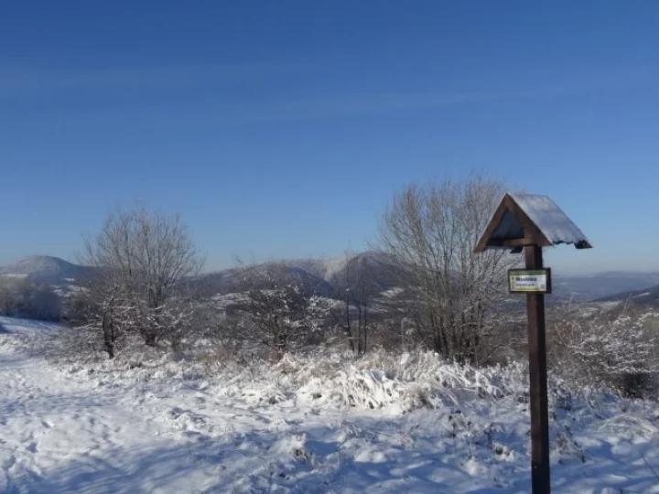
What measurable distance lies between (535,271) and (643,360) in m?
8.83

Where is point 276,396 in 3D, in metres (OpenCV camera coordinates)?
(-0.98, 2.75, 9.42)

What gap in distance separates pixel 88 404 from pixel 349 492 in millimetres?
6526

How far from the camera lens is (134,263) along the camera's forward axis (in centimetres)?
2070

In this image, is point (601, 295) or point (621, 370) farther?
point (601, 295)

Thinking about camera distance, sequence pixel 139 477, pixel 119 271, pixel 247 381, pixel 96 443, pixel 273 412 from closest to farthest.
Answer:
pixel 139 477 < pixel 96 443 < pixel 273 412 < pixel 247 381 < pixel 119 271

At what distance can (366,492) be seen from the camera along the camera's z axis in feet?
17.8

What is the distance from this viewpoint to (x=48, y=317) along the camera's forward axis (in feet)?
166

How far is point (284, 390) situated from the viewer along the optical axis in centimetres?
1002

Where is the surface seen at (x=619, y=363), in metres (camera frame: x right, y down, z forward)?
(6.34, 2.57, 11.75)

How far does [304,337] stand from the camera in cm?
1550

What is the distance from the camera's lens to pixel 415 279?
1634cm

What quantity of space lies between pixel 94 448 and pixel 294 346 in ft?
28.7

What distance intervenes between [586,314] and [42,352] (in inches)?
790

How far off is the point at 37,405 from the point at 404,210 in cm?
1116

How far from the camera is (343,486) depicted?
5568 mm

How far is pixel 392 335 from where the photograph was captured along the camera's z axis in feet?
55.4

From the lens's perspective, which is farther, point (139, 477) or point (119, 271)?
point (119, 271)

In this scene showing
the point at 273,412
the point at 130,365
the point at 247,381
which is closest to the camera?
the point at 273,412

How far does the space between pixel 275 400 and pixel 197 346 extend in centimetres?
946

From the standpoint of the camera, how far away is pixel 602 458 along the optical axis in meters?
6.46

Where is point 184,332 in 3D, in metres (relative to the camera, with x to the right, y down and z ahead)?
(-5.46, 3.22, 19.01)

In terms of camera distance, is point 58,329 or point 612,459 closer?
point 612,459
